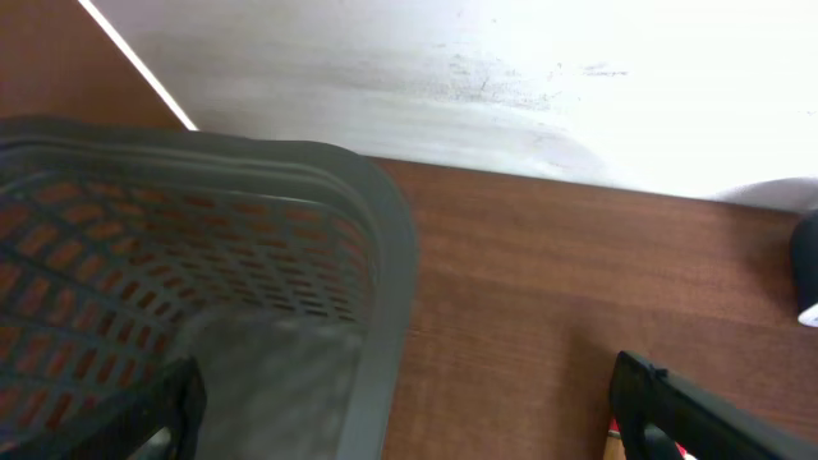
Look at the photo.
Is the grey basket near column 169, row 228 located on the left relative to the gripper in this image?
=> Yes.
